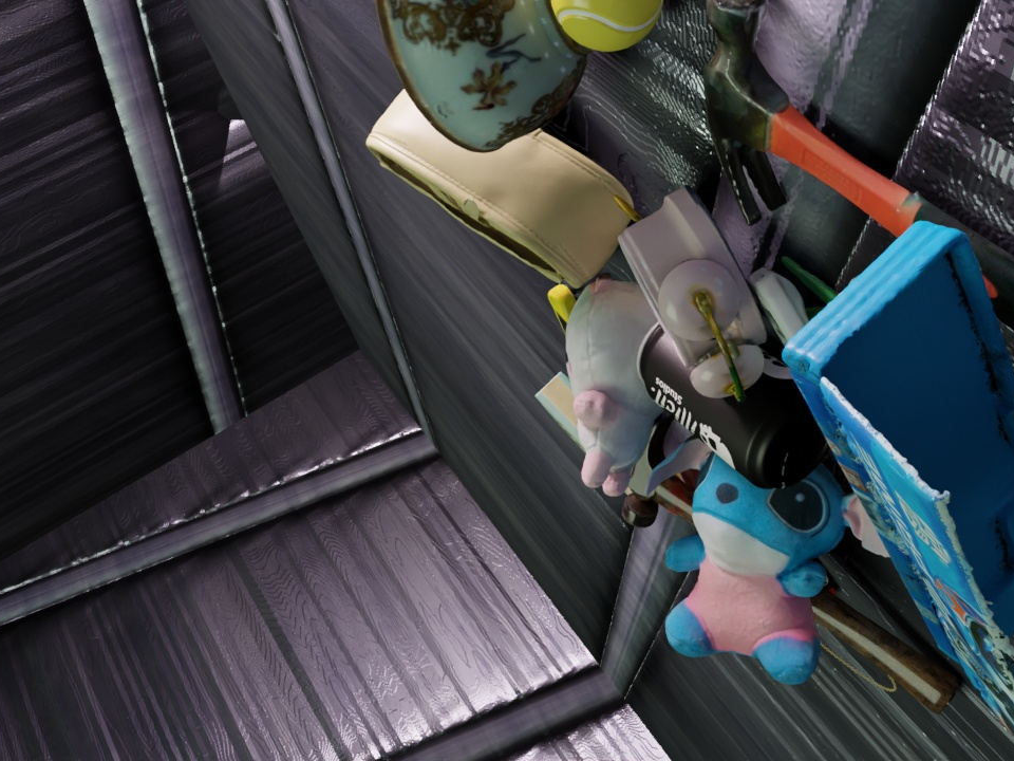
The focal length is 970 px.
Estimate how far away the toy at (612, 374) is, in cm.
80.4
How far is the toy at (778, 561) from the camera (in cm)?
74.9
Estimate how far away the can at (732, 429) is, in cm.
70.5
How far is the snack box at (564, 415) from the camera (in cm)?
105.9
